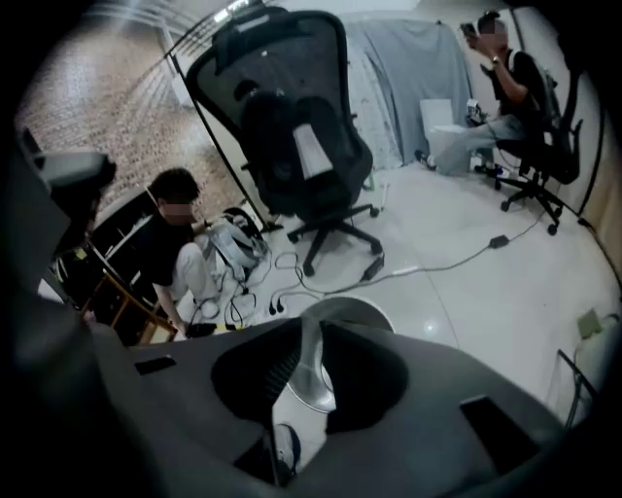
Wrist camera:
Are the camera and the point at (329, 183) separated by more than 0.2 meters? yes
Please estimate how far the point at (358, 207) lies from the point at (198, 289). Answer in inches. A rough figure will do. 44
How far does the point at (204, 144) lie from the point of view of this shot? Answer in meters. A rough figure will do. 2.12
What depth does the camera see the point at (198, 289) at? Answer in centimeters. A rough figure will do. 74
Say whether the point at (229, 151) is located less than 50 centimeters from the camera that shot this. no
